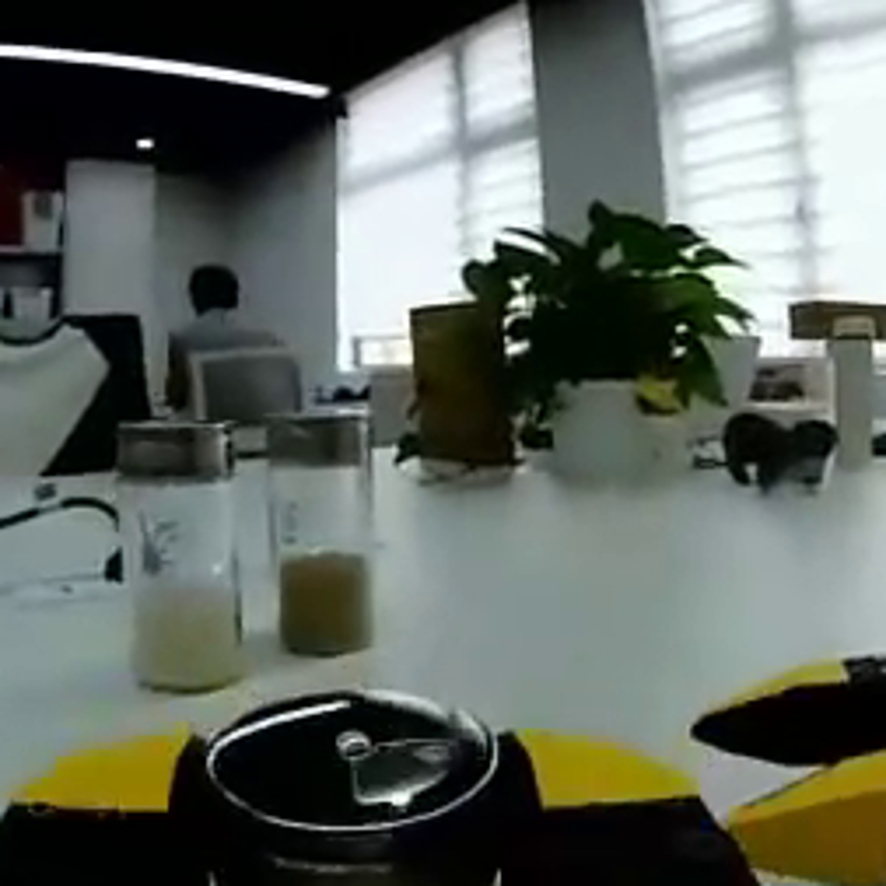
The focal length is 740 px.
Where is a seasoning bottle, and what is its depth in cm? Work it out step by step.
Pixel: (176, 464)
Endpoints: (128, 559), (233, 553)
Apparent span = √((233 - 128)² + (559 - 553)²) = 105 px
Actual span ≈ 4.7 cm
Distance = focal length · actual span / apparent span = 740 · 4.7 / 105 = 33.1 cm
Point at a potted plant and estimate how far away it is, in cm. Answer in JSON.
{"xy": [621, 316], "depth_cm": 88.3}
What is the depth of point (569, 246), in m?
0.94
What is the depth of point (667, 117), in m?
2.50
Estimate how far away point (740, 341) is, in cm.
133.3
